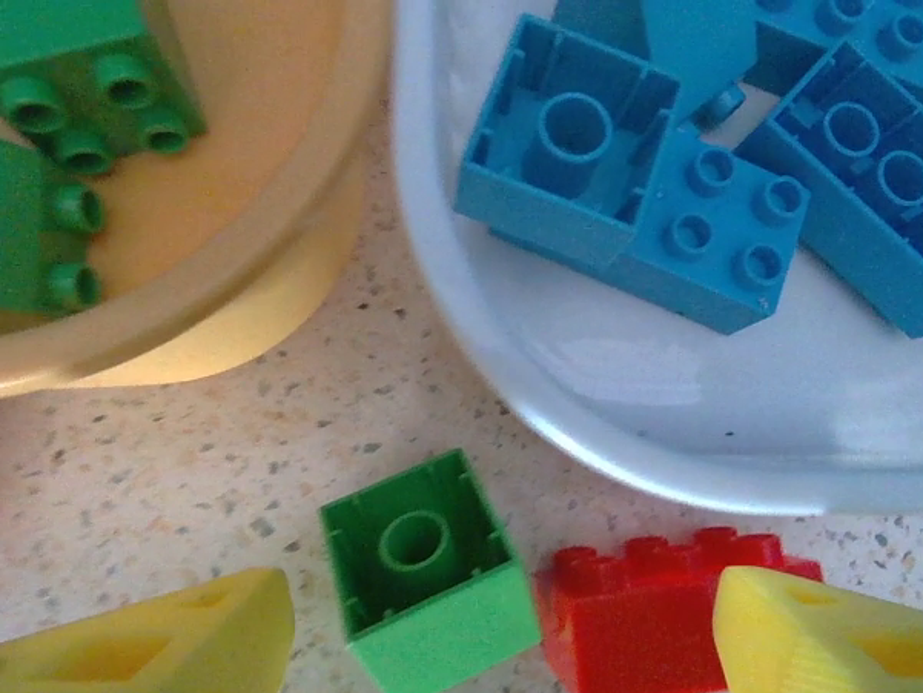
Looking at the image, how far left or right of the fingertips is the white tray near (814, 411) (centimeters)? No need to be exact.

right 8 cm

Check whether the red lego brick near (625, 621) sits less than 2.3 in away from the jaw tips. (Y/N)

Y

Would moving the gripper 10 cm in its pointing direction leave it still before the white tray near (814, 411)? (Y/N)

N

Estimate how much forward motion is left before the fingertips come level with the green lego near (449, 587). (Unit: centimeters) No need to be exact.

approximately 1 cm

